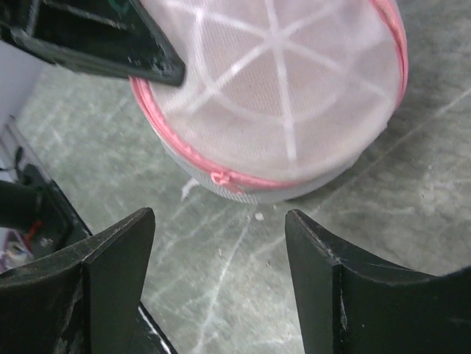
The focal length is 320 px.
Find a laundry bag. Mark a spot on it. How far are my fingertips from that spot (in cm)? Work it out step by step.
Where the fingertips would meet: at (220, 215), depth ≈ 14.9 cm
Laundry bag: at (271, 119), depth ≈ 17.1 cm
Forward = object depth − fingertip depth = 17.1 − 14.9 = 2.2 cm
Right of the fingertips ≈ 2.6 cm
Down from the fingertips ≈ -4.8 cm
Distance = √(forward² + right² + down²) = √(2.2² + 2.6² + (-4.8)²) = 5.9 cm
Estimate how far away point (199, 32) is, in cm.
17.2
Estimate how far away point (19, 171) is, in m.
0.510
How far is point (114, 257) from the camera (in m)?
0.099
